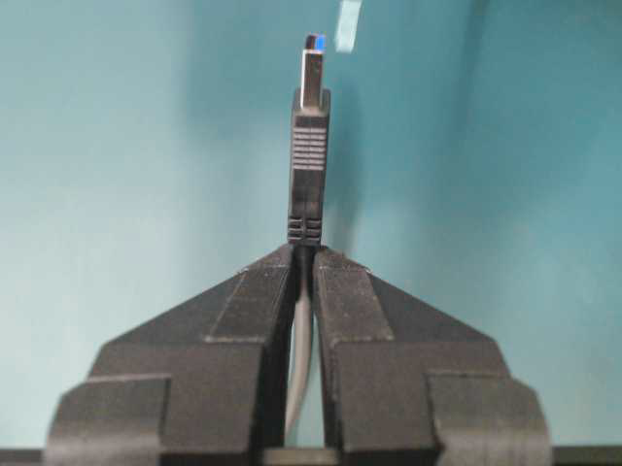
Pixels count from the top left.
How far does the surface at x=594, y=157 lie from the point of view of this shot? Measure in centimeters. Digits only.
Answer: 17.9
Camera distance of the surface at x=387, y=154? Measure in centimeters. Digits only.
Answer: 18.0
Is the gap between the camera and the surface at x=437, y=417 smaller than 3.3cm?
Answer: no
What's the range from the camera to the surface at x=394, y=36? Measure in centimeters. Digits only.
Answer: 16.2
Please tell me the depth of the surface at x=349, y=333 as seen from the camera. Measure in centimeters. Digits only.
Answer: 9.1
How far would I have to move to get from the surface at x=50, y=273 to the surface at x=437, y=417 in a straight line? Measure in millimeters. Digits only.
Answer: 165
